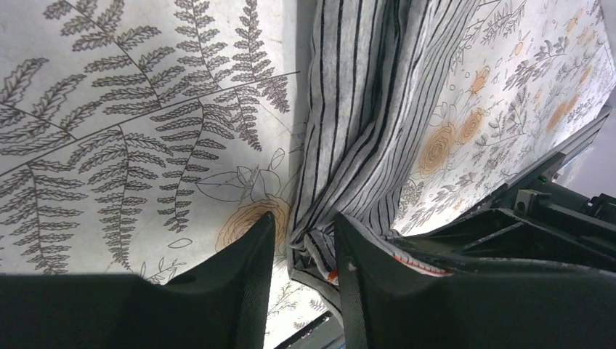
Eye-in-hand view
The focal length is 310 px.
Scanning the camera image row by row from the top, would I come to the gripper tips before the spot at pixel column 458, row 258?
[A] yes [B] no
A
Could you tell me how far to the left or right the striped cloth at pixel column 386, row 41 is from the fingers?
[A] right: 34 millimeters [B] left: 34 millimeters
A
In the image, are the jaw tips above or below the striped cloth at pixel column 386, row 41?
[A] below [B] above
A
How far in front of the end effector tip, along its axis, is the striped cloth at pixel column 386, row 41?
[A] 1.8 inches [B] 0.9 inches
A
